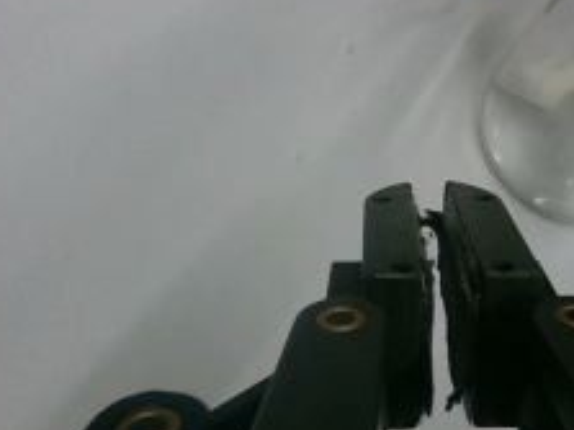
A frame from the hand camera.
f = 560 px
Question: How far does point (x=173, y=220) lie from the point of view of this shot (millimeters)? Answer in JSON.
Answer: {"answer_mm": 189}

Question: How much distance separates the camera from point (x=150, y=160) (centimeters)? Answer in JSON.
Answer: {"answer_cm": 19.6}

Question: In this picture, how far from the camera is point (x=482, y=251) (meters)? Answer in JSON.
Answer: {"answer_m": 0.086}

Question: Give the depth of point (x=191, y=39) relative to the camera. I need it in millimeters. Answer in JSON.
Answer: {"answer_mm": 216}

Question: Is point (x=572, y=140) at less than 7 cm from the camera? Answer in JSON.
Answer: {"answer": false}

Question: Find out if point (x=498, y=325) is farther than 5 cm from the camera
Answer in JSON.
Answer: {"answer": true}

